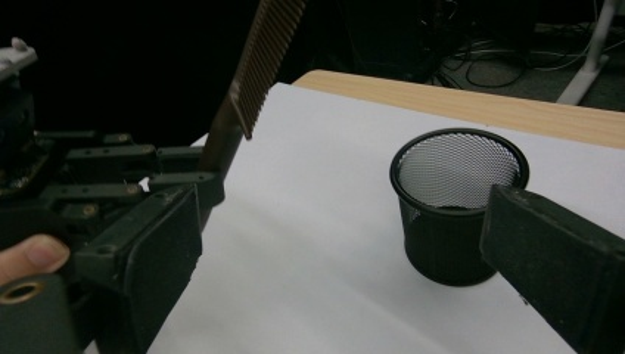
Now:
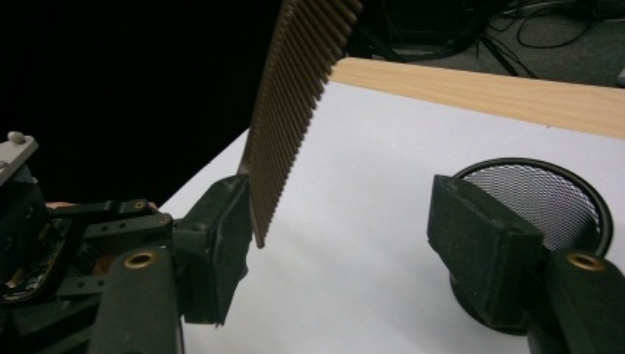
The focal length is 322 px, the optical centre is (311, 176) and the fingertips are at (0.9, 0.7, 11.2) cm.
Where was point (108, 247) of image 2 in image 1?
[87, 173]
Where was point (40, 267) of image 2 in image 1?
[24, 172]
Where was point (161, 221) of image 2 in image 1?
[145, 150]
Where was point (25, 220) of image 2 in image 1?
[18, 123]
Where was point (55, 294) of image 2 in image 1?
[39, 196]
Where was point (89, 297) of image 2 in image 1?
[71, 202]
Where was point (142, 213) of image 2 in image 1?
[126, 143]
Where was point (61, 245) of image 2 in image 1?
[44, 159]
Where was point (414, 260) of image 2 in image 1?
[374, 231]
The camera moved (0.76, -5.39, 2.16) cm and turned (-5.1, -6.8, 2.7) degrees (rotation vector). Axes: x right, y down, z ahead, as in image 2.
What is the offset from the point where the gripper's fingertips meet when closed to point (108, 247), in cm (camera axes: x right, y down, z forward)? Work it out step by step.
Match in image 1: (87, 173)
Lens distortion: small
Corrected for the turn = (87, 173) rotated by (5.1, 6.8, -2.7) degrees = (138, 154)
Parallax in y = 154 - 247 = -93 px
Pixels from centre = 154 - 176 = -22 px
Depth = (focal length × move down - pixels from centre × move ahead) / parallax = (322 × (-5.39) - (-22) × 2.16) / (-93) = (-1735.58 - (-47.52)) / (-93) = -1688.06 / (-93) = 18.2 cm
Right of the camera = (x - centre x) × depth / focal length = (108 - 311) × 18.2 / 322 = -11.5 cm
Down from the camera = (y - centre y) × depth / focal length = (247 - 176) × 18.2 / 322 = 4.0 cm
From the fingertips = (right, down, depth) - fingertips = (-11.5, 4.0, 18.2) - (0.9, 0.7, 11.2) = (-12.4, 3.3, 7.0) cm
Between the fingers? no
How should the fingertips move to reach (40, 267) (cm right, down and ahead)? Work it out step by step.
Match in image 1: (24, 172)
Lens distortion: small
Corrected for the turn = (24, 172) rotated by (5.1, 6.8, -2.7) degrees = (85, 156)
Parallax in y = 156 - 267 = -111 px
Pixels from centre = 156 - 176 = -20 px
Depth = (focal length × move down - pixels from centre × move ahead) / parallax = (322 × (-5.39) - (-20) × 2.16) / (-111) = (-1735.58 - (-43.2)) / (-111) = -1692.38 / (-111) = 15.2 cm
Right of the camera = (x - centre x) × depth / focal length = (40 - 311) × 15.2 / 322 = -12.8 cm
Down from the camera = (y - centre y) × depth / focal length = (267 - 176) × 15.2 / 322 = 4.3 cm
From the fingertips = (right, down, depth) - fingertips = (-12.8, 4.3, 15.2) - (0.9, 0.7, 11.2) = (-13.7, 3.6, 4.0) cm
Between the fingers? no
